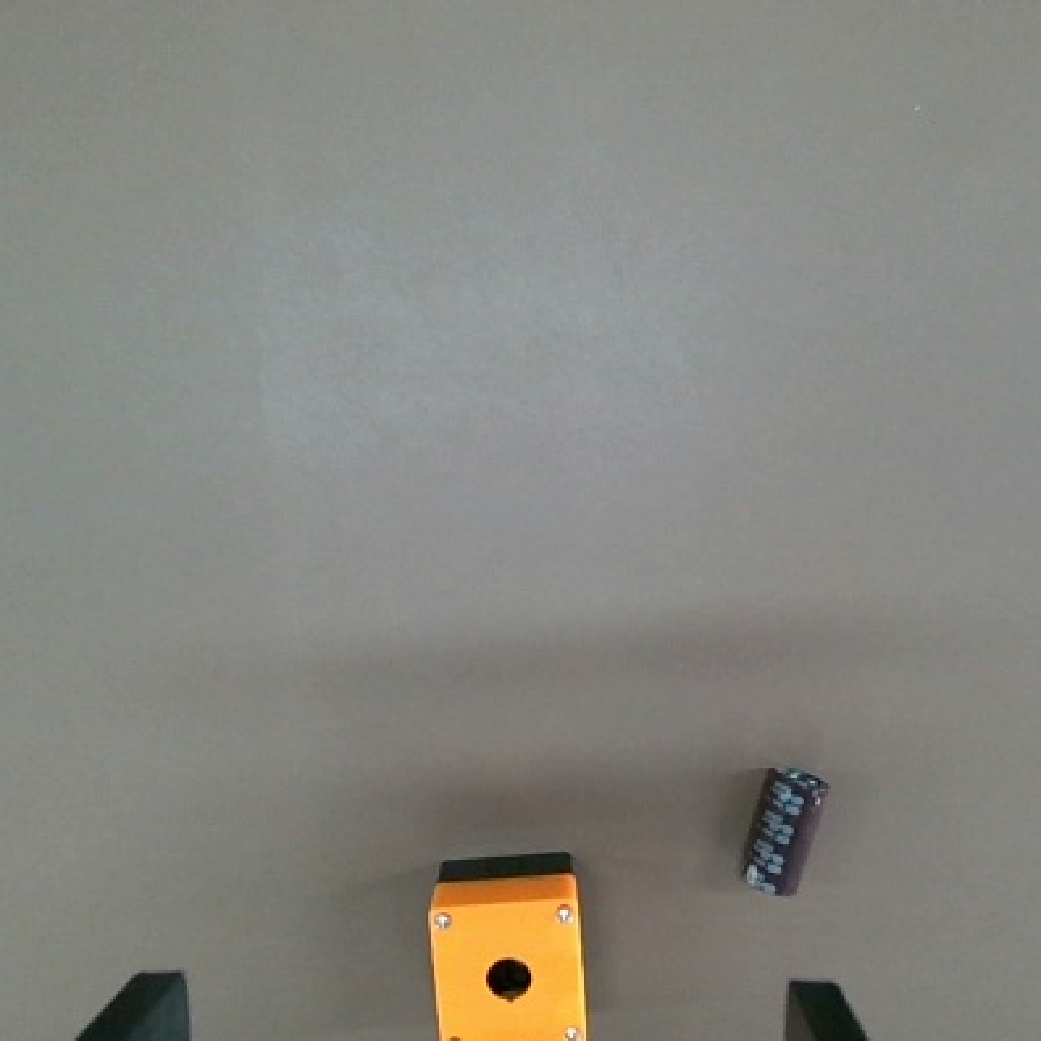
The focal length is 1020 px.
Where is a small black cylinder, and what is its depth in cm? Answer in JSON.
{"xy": [784, 829], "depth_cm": 52.7}
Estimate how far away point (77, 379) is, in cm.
50.0
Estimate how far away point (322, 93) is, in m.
0.48
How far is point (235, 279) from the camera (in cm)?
49.6
